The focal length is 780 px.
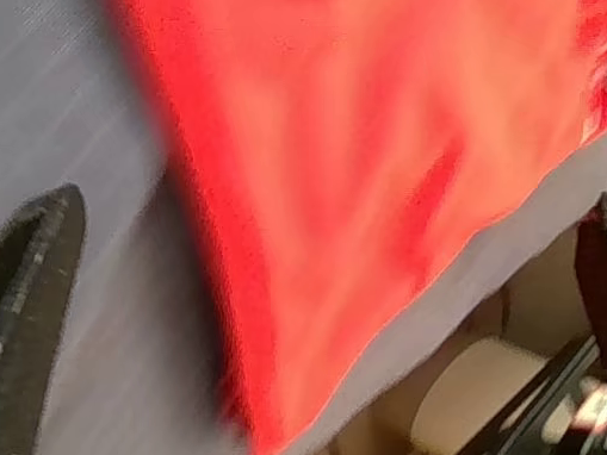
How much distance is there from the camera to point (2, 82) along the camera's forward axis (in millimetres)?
128

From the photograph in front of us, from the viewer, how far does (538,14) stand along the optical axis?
0.742 ft

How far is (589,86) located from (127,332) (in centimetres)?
18.4

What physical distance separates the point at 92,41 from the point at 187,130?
2.5 centimetres

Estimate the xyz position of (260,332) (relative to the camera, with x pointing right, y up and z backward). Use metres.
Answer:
(-0.010, -0.025, -0.182)

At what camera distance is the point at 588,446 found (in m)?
0.447

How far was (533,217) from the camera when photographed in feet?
1.047

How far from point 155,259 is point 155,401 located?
0.042 meters

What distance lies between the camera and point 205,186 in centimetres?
16.0

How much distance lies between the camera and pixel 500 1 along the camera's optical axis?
21.2 cm

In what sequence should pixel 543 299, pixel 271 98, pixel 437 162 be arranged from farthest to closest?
pixel 543 299
pixel 437 162
pixel 271 98

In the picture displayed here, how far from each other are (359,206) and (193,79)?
0.058m

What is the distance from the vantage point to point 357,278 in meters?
0.204

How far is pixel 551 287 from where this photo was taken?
1.282 m

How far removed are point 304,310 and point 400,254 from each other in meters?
0.039

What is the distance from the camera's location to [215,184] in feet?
0.525

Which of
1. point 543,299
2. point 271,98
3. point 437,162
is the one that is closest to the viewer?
point 271,98

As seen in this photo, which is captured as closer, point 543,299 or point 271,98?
point 271,98

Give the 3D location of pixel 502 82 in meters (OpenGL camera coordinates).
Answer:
(0.055, 0.041, -0.222)

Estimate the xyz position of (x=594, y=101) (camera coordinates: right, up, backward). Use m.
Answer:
(0.102, 0.044, -0.278)

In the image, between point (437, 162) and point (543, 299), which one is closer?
point (437, 162)
